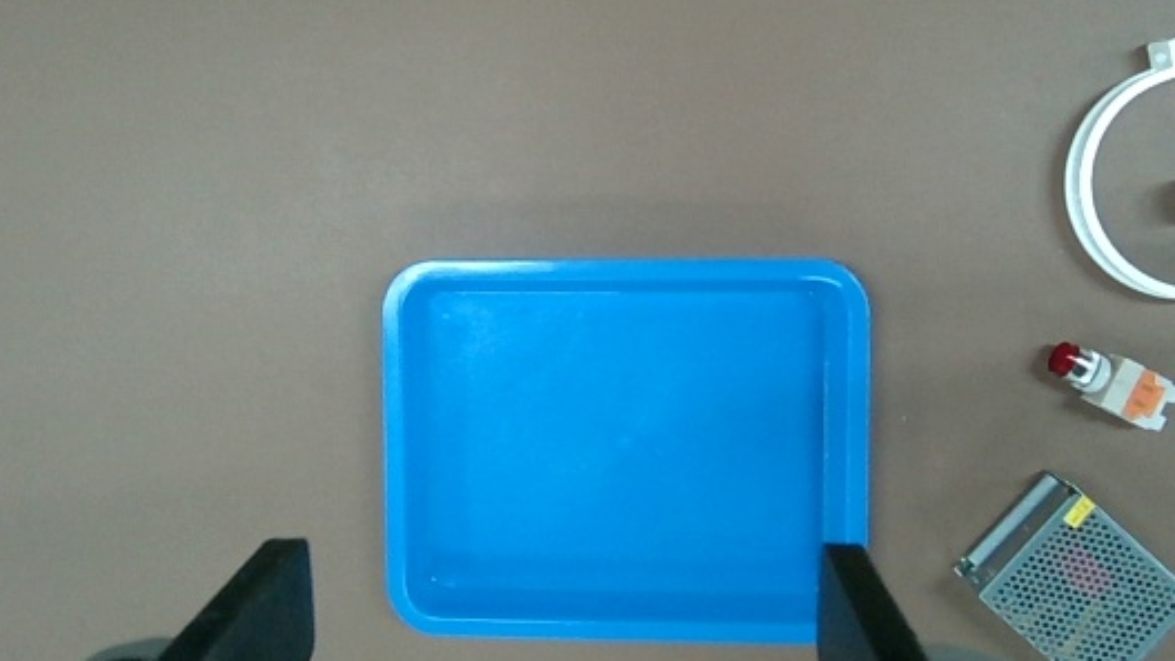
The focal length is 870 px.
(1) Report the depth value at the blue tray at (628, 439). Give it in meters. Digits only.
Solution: 0.621
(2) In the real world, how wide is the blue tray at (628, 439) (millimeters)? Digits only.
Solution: 334
